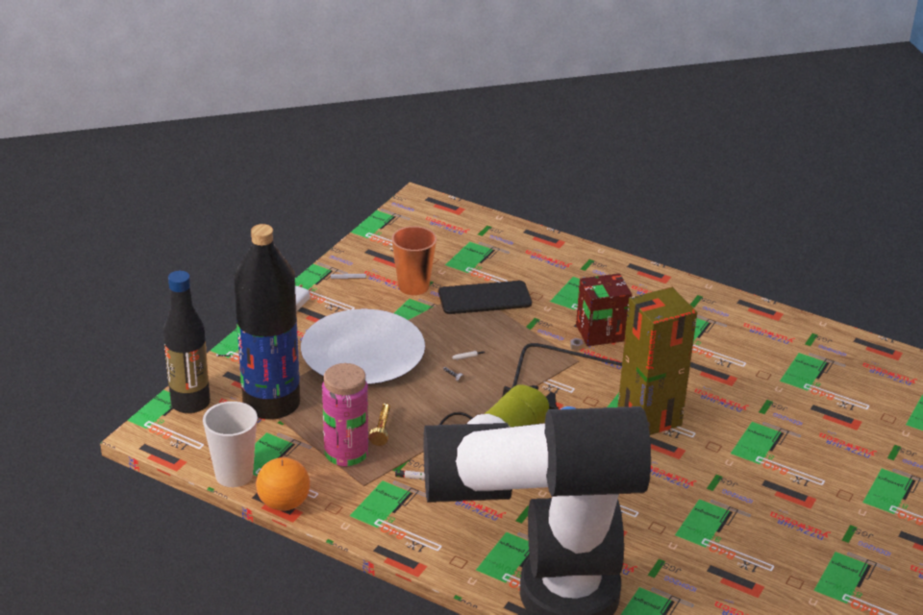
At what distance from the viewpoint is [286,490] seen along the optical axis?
2.22 metres

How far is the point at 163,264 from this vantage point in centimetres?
438.4

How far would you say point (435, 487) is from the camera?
2096 millimetres

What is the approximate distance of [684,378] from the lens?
238.1 cm

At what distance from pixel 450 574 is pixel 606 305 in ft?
1.90

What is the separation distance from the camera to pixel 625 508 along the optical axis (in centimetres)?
228.7

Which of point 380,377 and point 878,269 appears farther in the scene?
point 878,269

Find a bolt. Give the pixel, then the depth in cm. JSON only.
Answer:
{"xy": [380, 432], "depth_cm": 236.5}

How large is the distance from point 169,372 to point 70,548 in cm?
124.3

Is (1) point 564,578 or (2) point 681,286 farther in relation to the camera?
(2) point 681,286

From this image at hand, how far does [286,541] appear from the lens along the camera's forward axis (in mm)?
3528

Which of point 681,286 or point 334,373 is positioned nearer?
point 334,373

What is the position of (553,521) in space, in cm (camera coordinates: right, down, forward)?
(11.5, 26.8, 201.7)

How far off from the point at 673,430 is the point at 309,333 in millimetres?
596

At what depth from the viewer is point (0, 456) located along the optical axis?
3.73 meters

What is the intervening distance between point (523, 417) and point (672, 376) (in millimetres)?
275

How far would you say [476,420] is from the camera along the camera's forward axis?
2.17m

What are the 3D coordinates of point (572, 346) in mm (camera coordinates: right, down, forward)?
(178, 62, 2584)
